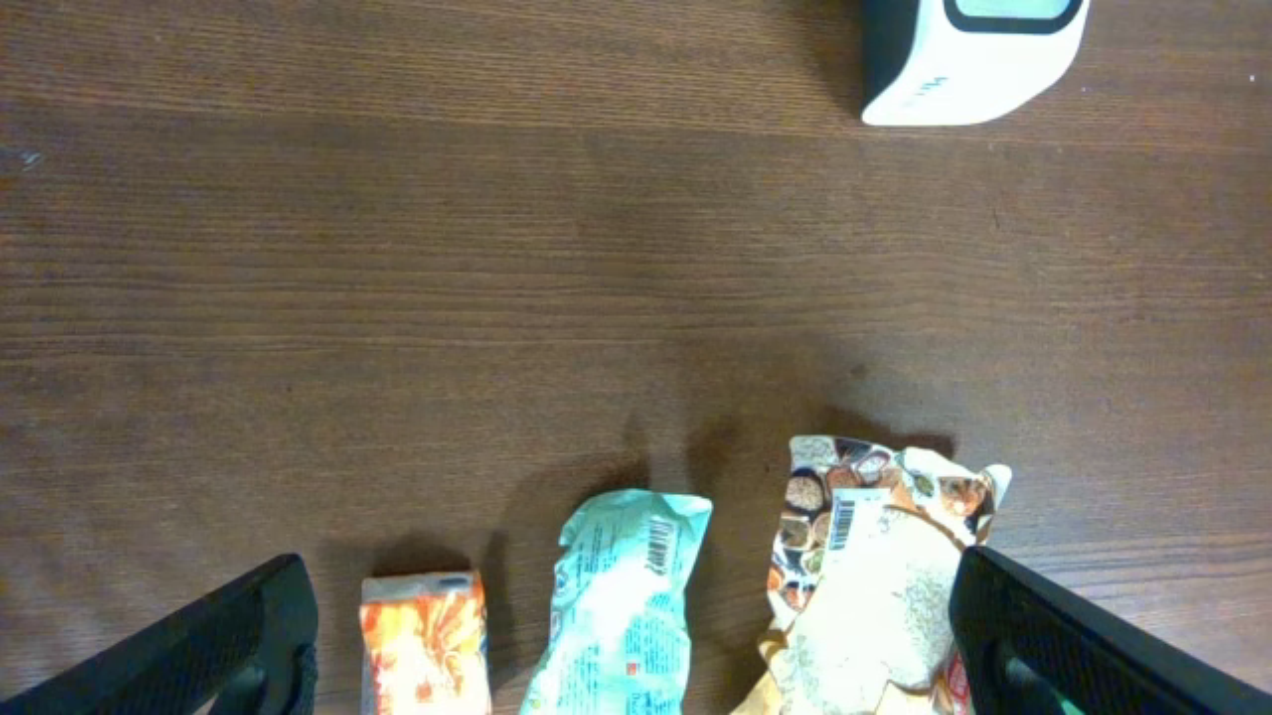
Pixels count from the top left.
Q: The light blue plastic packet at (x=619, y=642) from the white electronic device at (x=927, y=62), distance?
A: 11.6 in
